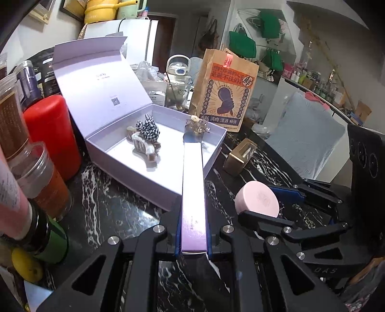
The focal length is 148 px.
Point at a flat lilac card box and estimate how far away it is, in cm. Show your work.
Location: (193, 192)
Edges: (182, 197), (204, 197)
Size in pixels = 204 - 182 = 22 px
True size ≈ 1.4 cm
Depth = focal length · true size / size in pixels = 148 · 1.4 / 22 = 9.4 cm
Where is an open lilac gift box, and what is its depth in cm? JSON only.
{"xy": [154, 189], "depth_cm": 20.4}
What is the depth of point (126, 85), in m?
0.321
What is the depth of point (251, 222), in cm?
11.6
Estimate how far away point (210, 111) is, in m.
0.396
